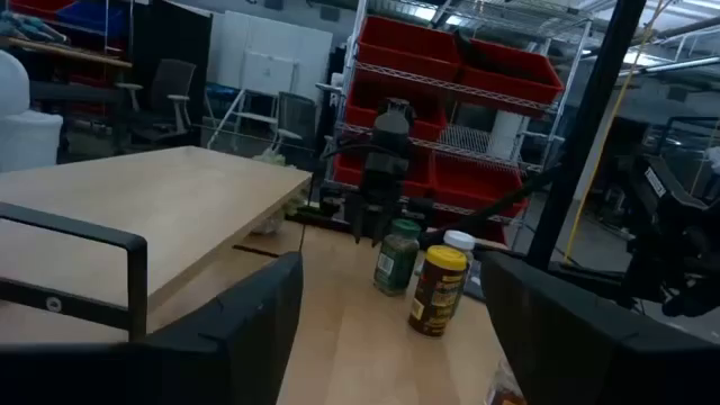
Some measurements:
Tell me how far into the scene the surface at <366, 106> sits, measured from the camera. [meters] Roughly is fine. roughly 2.02 meters
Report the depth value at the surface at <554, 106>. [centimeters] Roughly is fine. roughly 194 centimeters
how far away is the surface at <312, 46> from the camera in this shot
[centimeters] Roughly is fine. roughly 440 centimeters
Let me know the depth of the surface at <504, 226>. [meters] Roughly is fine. roughly 2.31 meters
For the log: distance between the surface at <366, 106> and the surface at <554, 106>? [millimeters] roughly 1007 millimeters
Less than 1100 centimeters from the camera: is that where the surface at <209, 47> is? yes
